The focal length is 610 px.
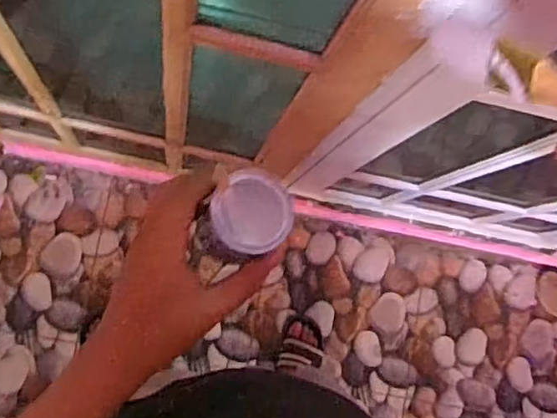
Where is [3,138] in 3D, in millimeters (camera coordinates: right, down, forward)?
(-595, -153, 1290)

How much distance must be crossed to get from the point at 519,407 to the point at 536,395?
0.05 meters

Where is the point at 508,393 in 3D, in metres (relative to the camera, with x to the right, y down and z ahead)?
(0.581, 0.465, 1.558)

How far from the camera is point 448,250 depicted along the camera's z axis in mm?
1560

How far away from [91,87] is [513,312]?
3.939 feet

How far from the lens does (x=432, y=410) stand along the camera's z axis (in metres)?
1.53

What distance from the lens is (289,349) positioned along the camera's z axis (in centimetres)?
145.5

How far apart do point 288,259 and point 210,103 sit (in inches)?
16.73

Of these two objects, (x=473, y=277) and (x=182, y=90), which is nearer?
(x=182, y=90)

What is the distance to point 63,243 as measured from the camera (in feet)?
4.75

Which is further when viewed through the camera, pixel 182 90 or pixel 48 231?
pixel 48 231

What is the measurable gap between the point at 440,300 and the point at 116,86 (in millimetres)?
968

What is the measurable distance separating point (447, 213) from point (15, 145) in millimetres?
966

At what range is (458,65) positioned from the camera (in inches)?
13.42

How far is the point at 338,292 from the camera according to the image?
1526 millimetres

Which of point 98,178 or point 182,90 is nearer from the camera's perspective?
point 182,90

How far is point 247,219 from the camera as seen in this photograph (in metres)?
0.44

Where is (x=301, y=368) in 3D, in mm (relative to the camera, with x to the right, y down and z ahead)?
(55, 376, 1435)

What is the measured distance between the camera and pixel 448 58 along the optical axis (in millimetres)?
342

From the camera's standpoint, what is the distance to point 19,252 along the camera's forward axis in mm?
1412

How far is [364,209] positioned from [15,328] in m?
0.86
